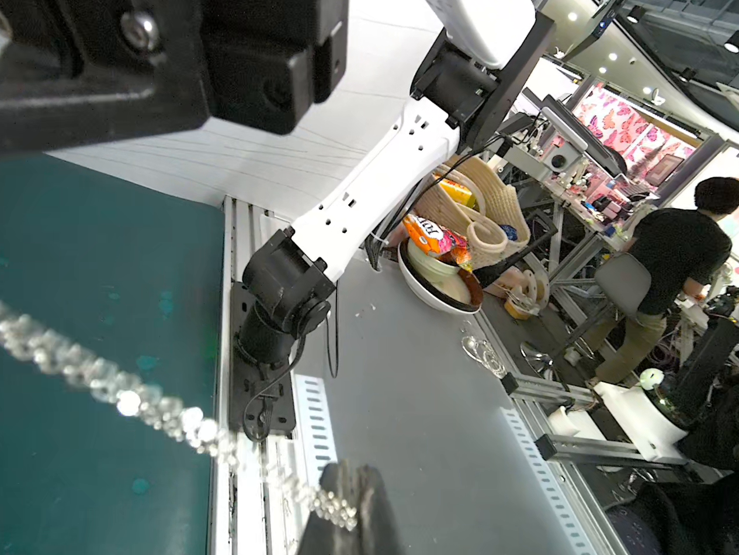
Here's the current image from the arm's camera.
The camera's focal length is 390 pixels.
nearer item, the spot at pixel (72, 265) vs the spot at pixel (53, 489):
the spot at pixel (53, 489)
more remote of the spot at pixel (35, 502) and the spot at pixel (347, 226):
the spot at pixel (347, 226)
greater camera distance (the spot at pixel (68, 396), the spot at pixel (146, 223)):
the spot at pixel (146, 223)
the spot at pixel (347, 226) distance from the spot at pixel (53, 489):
30.4cm
